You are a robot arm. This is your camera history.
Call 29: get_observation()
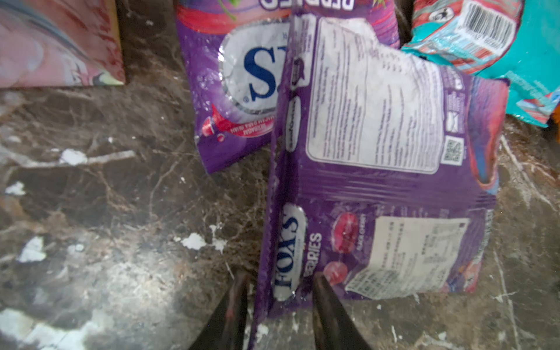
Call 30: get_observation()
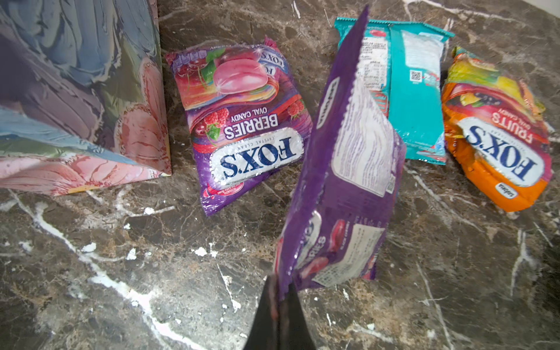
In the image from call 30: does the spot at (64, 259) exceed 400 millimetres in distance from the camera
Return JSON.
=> {"estimate": false}
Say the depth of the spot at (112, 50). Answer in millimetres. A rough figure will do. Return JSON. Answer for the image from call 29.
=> {"estimate_mm": 86}
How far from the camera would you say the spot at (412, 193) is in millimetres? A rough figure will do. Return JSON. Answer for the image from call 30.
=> {"estimate_mm": 219}
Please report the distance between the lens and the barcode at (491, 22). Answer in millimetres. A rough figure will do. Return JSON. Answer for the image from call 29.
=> {"estimate_mm": 113}
